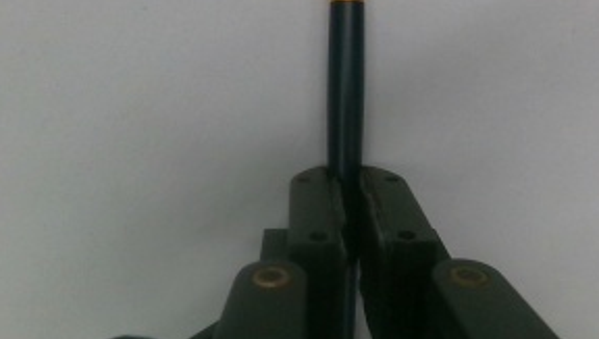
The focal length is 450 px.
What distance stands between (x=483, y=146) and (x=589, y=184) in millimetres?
30

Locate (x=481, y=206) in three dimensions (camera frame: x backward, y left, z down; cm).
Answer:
(-11.1, -4.5, 0.9)

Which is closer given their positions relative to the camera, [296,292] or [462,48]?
[296,292]

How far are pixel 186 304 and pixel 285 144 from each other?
0.046 metres

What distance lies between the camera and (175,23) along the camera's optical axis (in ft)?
0.328

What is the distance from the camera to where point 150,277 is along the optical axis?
0.354ft

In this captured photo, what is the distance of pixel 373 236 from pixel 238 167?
0.133 feet

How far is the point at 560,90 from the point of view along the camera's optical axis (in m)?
0.108

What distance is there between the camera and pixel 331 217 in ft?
0.251

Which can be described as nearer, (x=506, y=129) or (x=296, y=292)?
(x=296, y=292)

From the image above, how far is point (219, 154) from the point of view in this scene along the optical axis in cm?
10.5

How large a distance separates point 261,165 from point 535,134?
6.7 centimetres

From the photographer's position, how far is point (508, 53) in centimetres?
10.6

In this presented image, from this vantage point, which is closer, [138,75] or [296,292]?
[296,292]

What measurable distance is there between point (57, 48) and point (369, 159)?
0.239 ft

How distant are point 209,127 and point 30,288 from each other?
0.188 feet

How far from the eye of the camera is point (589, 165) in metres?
0.111

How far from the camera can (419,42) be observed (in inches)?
4.10

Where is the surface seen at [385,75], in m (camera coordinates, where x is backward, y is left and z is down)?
(-0.105, -0.020, -0.022)

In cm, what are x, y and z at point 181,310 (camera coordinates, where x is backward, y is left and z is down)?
(-11.0, 2.9, 3.5)

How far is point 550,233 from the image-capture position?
0.371 feet
